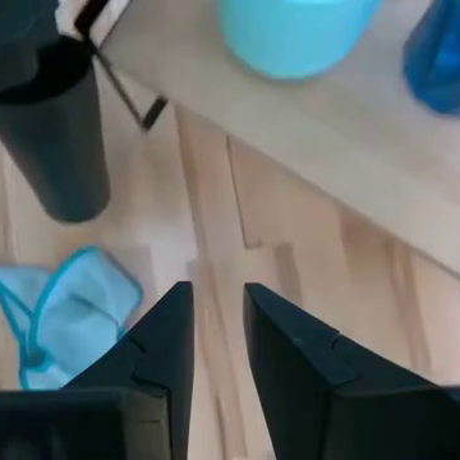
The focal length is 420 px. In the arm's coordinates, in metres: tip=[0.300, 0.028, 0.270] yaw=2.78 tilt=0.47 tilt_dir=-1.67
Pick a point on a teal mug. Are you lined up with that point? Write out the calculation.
Teal mug: at (290, 36)
Where the gripper would land: (239, 277)
Offset right in the image ≈ 0.027 m
Offset up in the image ≈ 0.115 m
Image right, in the arm's axes = (cos(yaw), sin(yaw)) = (cos(2.78), sin(2.78)) = (-0.935, 0.354)
Image up, in the arm's axes = (-sin(yaw), cos(yaw)) = (-0.354, -0.935)
Move = offset right × image right + offset up × image up = 0.027 × (-0.935, 0.354) + 0.115 × (-0.354, -0.935) = (-0.066, -0.098) m
Goal = tip + move = (0.300, 0.028) + (-0.066, -0.098) = (0.234, -0.070) m
Distance to move = √((-0.066)² + (-0.098)²) = 0.118 m
Lined up (within 0.02 m)? 0.118 ≥ 0.02, so no
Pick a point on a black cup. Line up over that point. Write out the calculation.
Black cup: at (44, 113)
Where the gripper would land: (239, 277)
Offset right in the image ≈ -0.111 m
Offset up in the image ≈ 0.098 m
Image right, in the arm's axes = (cos(yaw), sin(yaw)) = (cos(2.78), sin(2.78)) = (-0.935, 0.354)
Image up, in the arm's axes = (-sin(yaw), cos(yaw)) = (-0.354, -0.935)
Move = offset right × image right + offset up × image up = -0.111 × (-0.935, 0.354) + 0.098 × (-0.354, -0.935) = (0.069, -0.131) m
Goal = tip + move = (0.300, 0.028) + (0.069, -0.131) = (0.369, -0.103) m
Distance to move = √(0.069² + (-0.131)²) = 0.148 m
Lined up before moving (within 0.02 m)? 0.148 ≥ 0.02, so no
